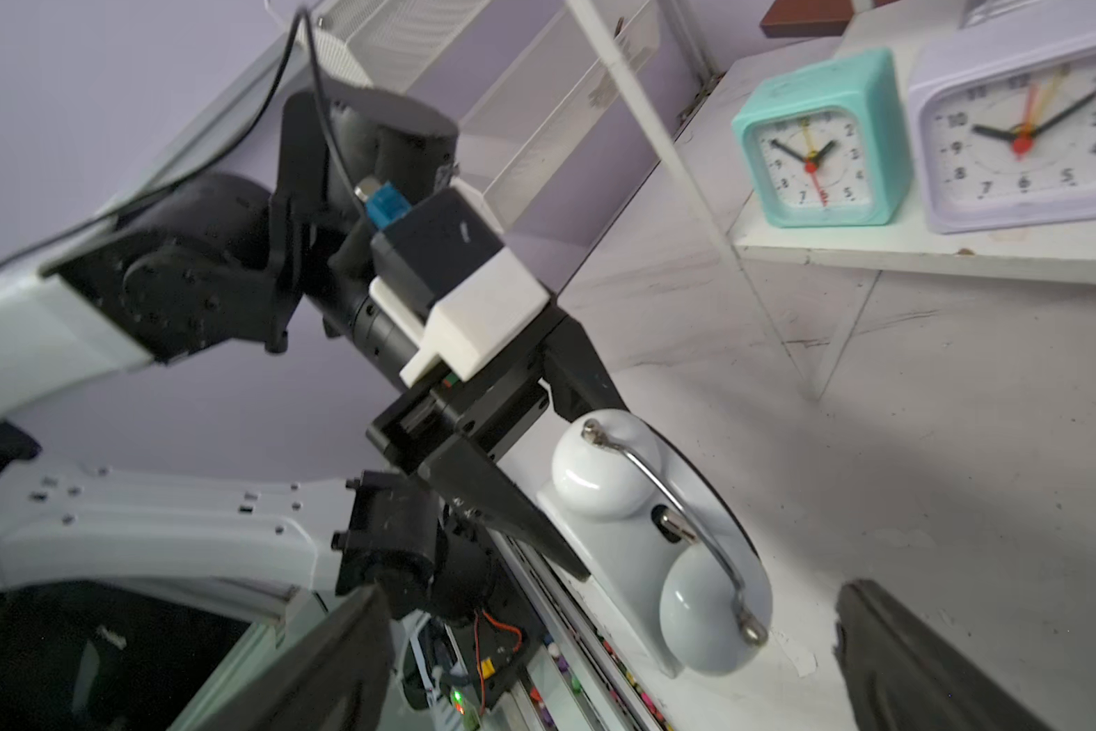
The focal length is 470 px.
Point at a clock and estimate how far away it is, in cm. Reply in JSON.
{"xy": [644, 534], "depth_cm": 15.0}
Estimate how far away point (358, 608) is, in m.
0.084
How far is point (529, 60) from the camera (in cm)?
63.1
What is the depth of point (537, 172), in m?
0.563
